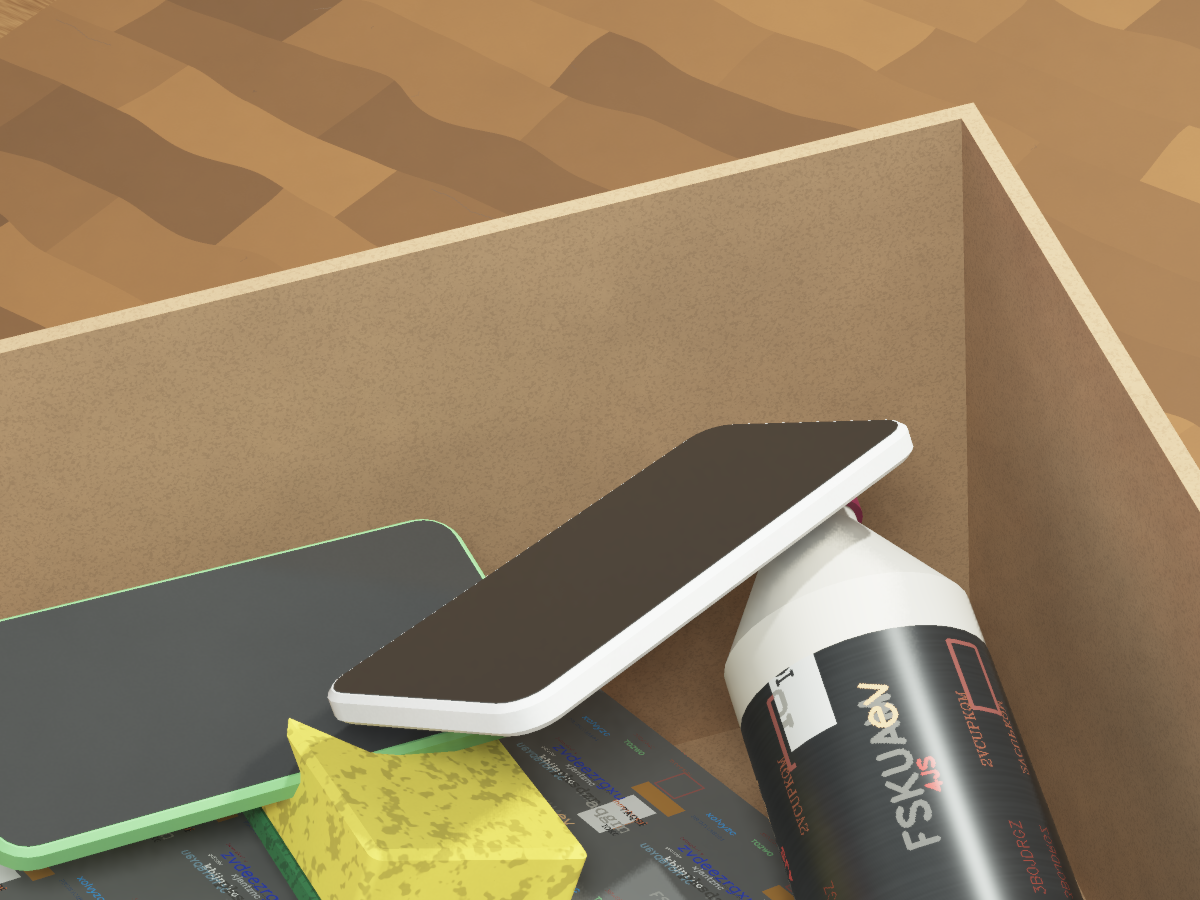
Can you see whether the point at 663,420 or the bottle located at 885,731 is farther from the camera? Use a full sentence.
In this photo, of the point at 663,420 and the bottle located at 885,731, the more distant one is the point at 663,420.
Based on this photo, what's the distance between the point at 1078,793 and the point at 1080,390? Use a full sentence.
Going straight from the point at 1078,793 to the point at 1080,390 covers 15.2cm.
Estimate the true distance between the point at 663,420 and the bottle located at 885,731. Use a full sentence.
The Euclidean distance from the point at 663,420 to the bottle located at 885,731 measures 15.0cm.
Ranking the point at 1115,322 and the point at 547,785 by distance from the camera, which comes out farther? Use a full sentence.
Checking the point at 1115,322 against the point at 547,785, the farther from the camera turns out to be the point at 1115,322.
